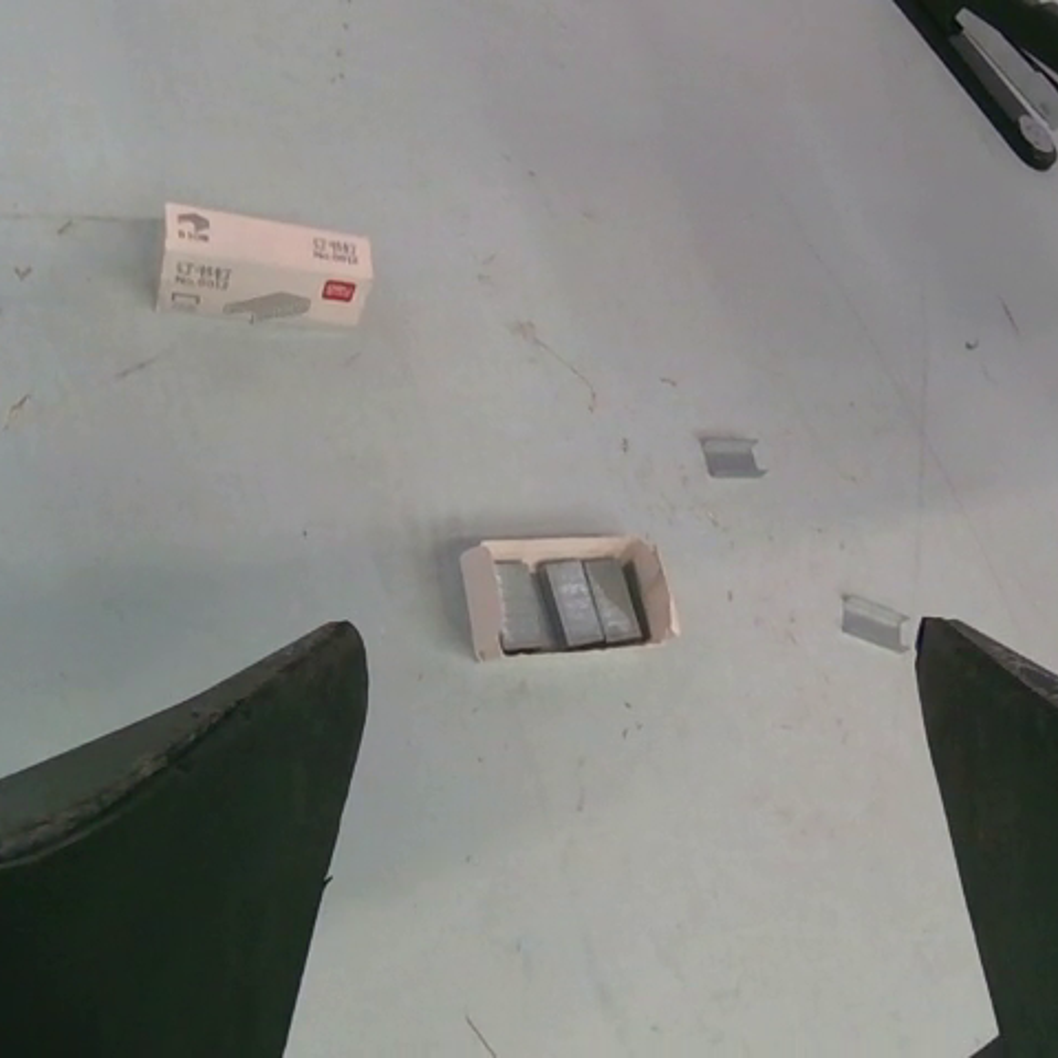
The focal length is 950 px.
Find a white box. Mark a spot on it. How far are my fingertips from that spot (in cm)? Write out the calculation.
Where the fingertips would meet: pixel (640, 646), depth ≈ 14.9 cm
White box: pixel (252, 270), depth ≈ 25.4 cm
Forward = object depth − fingertip depth = 25.4 − 14.9 = 10.5 cm
Right of the fingertips ≈ -10.6 cm
Down from the fingertips ≈ -8.9 cm
Straight-line distance = √(forward² + right² + down²) = √(10.5² + (-10.6)² + (-8.9)²) = 17.4 cm
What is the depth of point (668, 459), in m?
0.33
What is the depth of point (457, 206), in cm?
33.6
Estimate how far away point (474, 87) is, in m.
0.37
